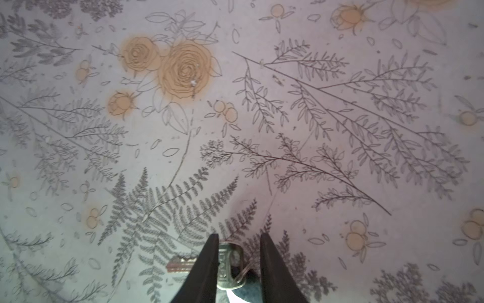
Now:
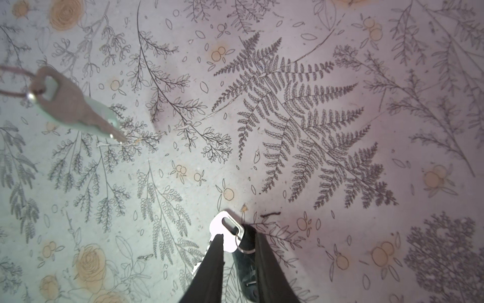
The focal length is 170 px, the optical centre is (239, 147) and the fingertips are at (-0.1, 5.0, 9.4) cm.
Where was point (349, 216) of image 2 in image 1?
out of view
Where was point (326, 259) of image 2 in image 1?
out of view
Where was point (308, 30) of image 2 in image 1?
[167, 145]
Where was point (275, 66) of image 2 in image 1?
[153, 201]
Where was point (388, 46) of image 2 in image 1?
[248, 120]
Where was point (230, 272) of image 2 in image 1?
out of view
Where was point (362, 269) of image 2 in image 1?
out of view
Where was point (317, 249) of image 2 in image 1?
out of view
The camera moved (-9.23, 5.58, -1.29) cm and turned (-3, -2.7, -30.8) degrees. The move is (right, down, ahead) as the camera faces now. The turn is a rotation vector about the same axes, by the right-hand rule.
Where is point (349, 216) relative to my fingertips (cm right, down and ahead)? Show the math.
In image 1: out of view, so can't triangulate
Depth by eye ~ 11.8 cm
Right of the camera ~ 7.7 cm
Down from the camera ~ 4.5 cm
Offset = (right, down, depth) - fingertips = (7.7, 4.5, 11.8) - (-0.1, 5.0, 9.4) = (7.8, -0.5, 2.4) cm
Between the fingers? no
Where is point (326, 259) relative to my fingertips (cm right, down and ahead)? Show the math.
In image 1: out of view, so can't triangulate
Depth by eye ~ 11.6 cm
Right of the camera ~ 6.0 cm
Down from the camera ~ 7.2 cm
Offset = (right, down, depth) - fingertips = (6.0, 7.2, 11.6) - (-0.1, 5.0, 9.4) = (6.1, 2.2, 2.2) cm
Between the fingers? no
